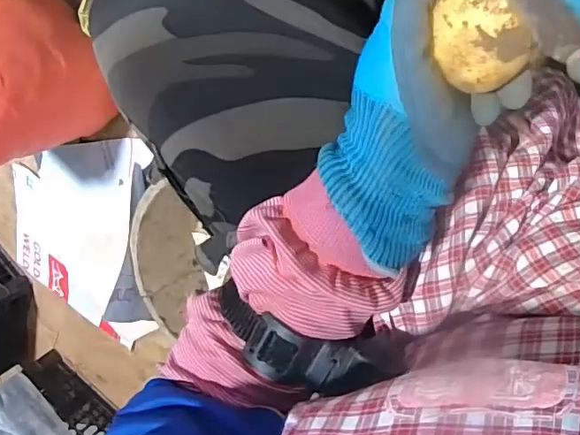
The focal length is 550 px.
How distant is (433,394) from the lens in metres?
0.207

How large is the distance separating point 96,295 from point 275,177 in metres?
0.952

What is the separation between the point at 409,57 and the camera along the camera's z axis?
0.246 m

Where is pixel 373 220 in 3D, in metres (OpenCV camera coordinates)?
(0.042, 0.001, 0.276)

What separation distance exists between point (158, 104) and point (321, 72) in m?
0.100

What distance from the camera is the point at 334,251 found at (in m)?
0.293

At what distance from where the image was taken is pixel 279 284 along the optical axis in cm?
29.7

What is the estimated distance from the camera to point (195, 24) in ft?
0.938

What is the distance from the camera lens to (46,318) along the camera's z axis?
4.228 ft

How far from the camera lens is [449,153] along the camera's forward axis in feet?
0.895

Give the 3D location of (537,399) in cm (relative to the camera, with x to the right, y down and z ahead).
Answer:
(8.9, 7.4, 18.6)

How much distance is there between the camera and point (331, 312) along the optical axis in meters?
0.306

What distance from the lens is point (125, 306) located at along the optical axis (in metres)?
0.894

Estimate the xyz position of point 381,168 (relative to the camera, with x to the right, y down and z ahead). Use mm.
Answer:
(45, -24, 267)
